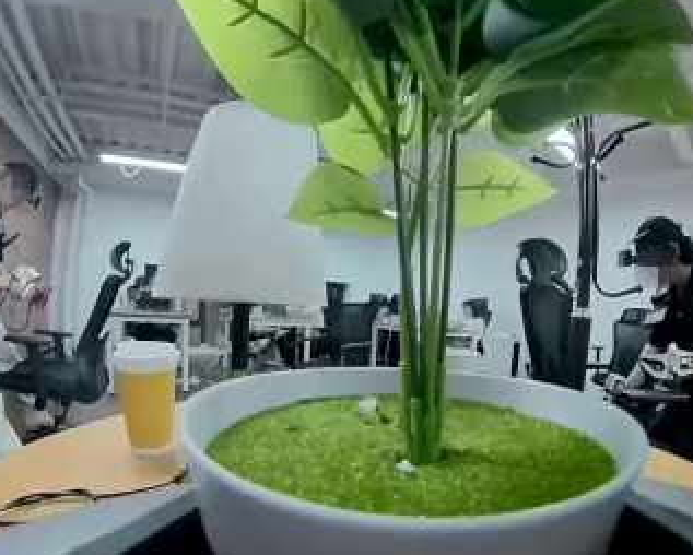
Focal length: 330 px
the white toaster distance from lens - not in view
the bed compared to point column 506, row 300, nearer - not in this picture
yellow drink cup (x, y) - column 143, row 398
